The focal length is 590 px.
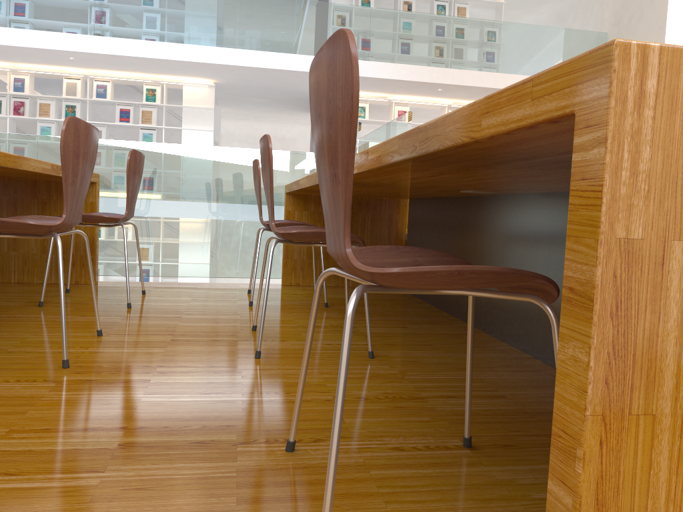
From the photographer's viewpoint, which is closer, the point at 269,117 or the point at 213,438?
the point at 213,438

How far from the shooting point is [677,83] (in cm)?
46

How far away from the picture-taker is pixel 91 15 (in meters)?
7.63

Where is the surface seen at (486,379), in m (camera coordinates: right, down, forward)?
(0.42, 0.36, 1.70)

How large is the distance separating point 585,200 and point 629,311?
3.8 inches

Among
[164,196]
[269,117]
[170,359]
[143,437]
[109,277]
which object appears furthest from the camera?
[269,117]

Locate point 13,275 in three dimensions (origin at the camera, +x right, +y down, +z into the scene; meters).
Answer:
(-1.76, 0.10, 3.16)

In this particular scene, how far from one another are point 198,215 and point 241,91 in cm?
666

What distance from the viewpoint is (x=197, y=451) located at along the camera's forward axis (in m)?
1.12

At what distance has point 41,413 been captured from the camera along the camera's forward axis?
50.3 inches

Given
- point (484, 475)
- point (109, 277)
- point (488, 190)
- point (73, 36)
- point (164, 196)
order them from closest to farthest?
point (484, 475) → point (488, 190) → point (164, 196) → point (73, 36) → point (109, 277)

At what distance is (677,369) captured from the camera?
48 centimetres

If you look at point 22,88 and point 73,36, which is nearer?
point 73,36

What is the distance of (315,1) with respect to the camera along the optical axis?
26.6ft

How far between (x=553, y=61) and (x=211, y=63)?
4958 mm

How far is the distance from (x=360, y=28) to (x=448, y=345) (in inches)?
277

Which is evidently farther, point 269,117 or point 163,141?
point 269,117

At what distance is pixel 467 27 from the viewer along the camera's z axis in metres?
8.50

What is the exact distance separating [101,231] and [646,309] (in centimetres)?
329

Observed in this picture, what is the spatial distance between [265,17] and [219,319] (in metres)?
6.60

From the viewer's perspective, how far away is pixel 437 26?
8.43m

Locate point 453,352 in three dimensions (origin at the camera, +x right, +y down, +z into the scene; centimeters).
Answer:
(38, 33, 203)

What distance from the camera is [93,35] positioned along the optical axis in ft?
24.8
